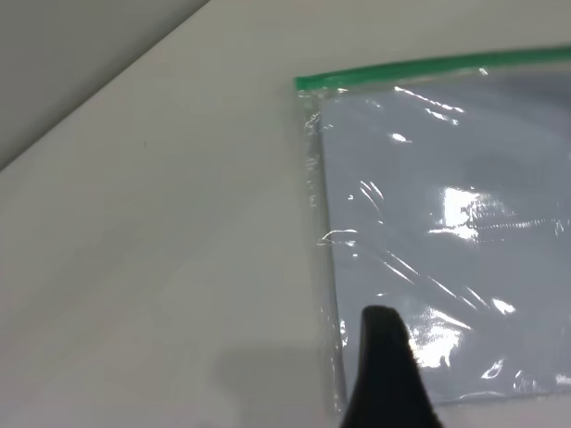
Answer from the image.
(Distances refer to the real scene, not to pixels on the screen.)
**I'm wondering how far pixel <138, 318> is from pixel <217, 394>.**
3 inches

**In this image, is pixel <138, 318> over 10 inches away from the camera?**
yes

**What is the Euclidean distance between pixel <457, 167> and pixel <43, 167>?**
12 inches

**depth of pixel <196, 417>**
15 inches

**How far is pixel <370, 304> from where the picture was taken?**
15 inches

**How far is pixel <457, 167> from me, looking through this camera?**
16 inches

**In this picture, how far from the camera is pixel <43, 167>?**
17 inches

